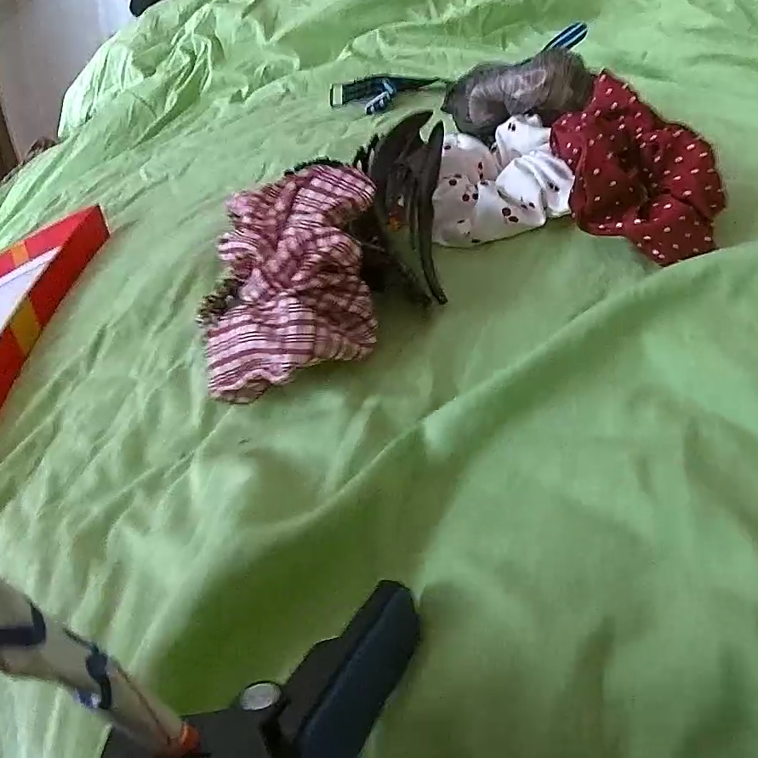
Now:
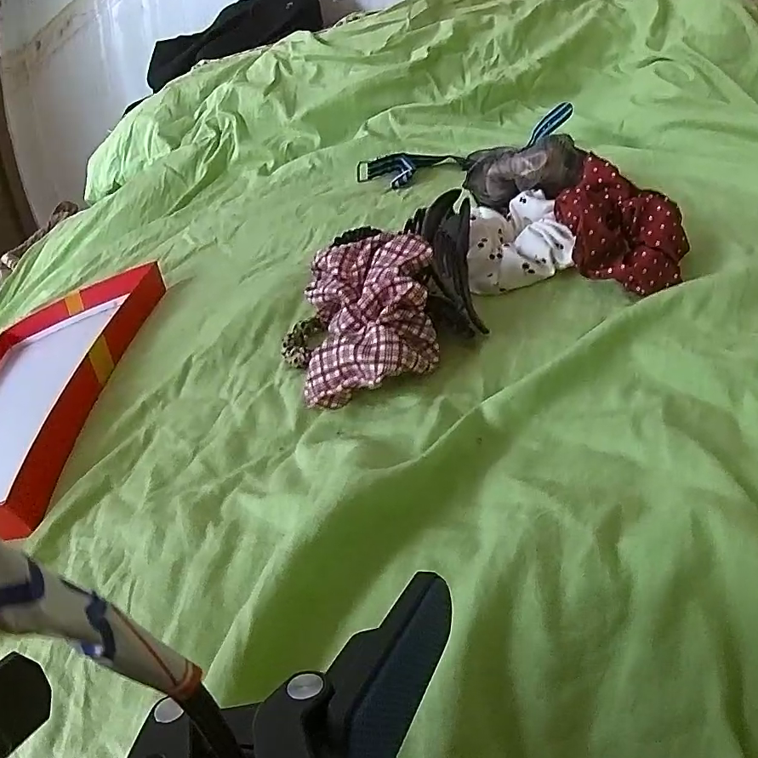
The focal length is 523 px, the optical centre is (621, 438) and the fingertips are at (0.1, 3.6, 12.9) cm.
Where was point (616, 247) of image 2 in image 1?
[629, 193]
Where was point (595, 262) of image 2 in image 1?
[599, 212]
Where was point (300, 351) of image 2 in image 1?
[214, 321]
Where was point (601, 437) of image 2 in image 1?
[589, 480]
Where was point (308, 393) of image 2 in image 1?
[210, 384]
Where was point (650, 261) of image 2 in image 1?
[675, 217]
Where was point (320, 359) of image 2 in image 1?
[218, 342]
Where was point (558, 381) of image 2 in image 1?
[533, 386]
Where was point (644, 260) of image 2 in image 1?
[667, 215]
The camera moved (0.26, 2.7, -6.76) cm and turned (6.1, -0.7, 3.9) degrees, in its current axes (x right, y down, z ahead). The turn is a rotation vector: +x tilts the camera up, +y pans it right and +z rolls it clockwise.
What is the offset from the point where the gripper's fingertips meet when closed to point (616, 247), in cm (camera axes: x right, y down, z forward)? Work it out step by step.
In image 1: (629, 193)
Lens distortion: too large to triangulate
Depth ≈ 25.5 cm
Right of the camera ≈ -0.3 cm
Down from the camera ≈ -9.8 cm
Offset = (right, down, depth) - fingertips = (-0.3, -9.8, 25.5) - (0.1, 3.6, 12.9) = (-0.4, -13.4, 12.6) cm
Would closing now pinch that exact spot? no
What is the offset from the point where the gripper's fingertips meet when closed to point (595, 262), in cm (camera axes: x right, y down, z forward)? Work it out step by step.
In image 1: (599, 212)
Lens distortion: too large to triangulate
Depth ≈ 25.5 cm
Right of the camera ≈ -1.3 cm
Down from the camera ≈ -9.0 cm
Offset = (right, down, depth) - fingertips = (-1.3, -9.0, 25.5) - (0.1, 3.6, 12.9) = (-1.4, -12.6, 12.6) cm
Would closing now pinch that exact spot? no
